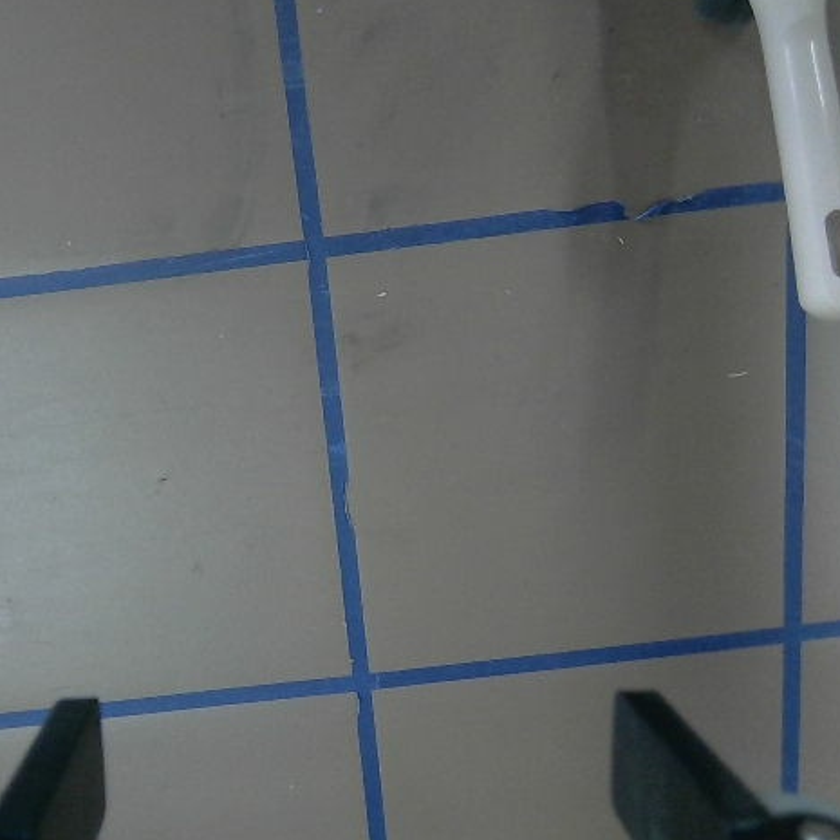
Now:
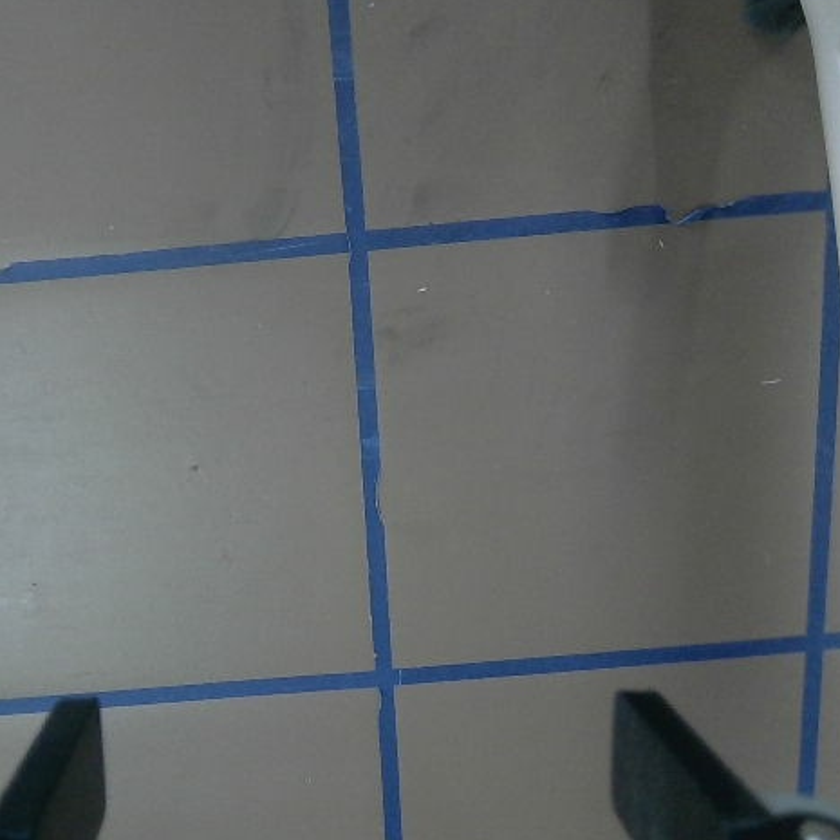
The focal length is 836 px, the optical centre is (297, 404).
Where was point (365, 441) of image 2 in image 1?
[332, 447]
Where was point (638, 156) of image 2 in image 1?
[594, 153]
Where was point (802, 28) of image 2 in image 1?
[751, 19]
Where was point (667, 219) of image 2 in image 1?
[625, 215]
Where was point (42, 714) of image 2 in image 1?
[24, 728]
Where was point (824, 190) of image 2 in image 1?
[779, 181]
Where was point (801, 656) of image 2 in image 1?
[779, 648]
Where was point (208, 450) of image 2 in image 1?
[176, 462]
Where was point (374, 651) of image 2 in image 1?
[350, 656]
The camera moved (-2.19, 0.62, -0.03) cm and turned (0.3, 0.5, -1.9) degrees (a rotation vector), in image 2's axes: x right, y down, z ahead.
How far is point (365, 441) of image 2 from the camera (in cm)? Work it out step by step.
Match in image 1: (332, 447)
Lens distortion: small
Corrected for the turn = (332, 447) rotated by (-0.3, -0.5, 1.9) degrees = (323, 452)
Disparity in x = 323 - 365 = -42 px
Pixels from centre = 323 - 297 = 26 px
Depth = (focal length * move right - pixels from centre * move ahead) / disparity = (836 * (-2.19) - 26 * (-0.03)) / (-42) = (-1830.84 - (-0.78)) / (-42) = -1830.06 / (-42) = 43.6 cm
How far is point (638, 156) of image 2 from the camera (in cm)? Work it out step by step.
Match in image 1: (594, 153)
Lens distortion: small
Corrected for the turn = (594, 153) rotated by (-0.3, -0.5, 1.9) degrees = (593, 168)
Disparity in x = 593 - 638 = -45 px
Pixels from centre = 593 - 297 = 296 px
Depth = (focal length * move right - pixels from centre * move ahead) / disparity = (836 * (-2.19) - 296 * (-0.03)) / (-45) = (-1830.84 - (-8.88)) / (-45) = -1821.96 / (-45) = 40.5 cm
